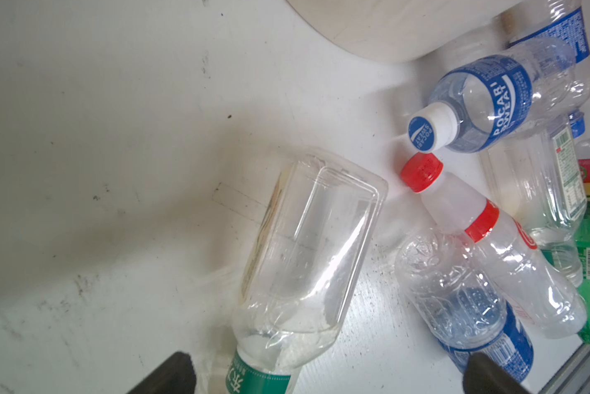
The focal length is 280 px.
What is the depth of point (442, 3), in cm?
15.2
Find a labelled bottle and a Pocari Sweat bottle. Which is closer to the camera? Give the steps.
Labelled bottle: pixel (540, 292), depth ≈ 23.0 cm
Pocari Sweat bottle: pixel (512, 87), depth ≈ 19.8 cm
Compare the depths: 19.8 < 23.0
Answer: Pocari Sweat bottle
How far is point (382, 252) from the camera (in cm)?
22.8
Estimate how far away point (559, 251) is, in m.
0.27
